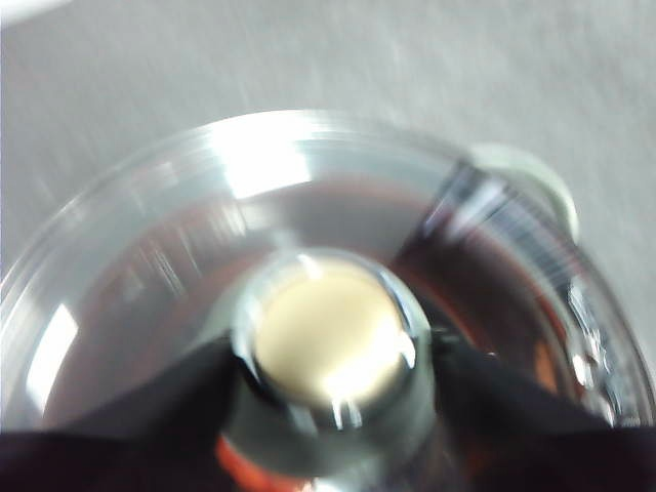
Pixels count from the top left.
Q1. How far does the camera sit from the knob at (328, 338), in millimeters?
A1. Roughly 124 millimeters.

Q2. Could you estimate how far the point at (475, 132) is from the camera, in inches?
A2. Roughly 16.0 inches.

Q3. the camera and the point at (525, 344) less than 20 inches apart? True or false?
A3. True.

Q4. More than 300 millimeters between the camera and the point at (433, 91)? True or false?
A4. True.

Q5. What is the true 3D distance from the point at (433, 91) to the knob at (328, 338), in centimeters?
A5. Roughly 35.6 centimeters.

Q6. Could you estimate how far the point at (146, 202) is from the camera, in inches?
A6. Roughly 8.1 inches.

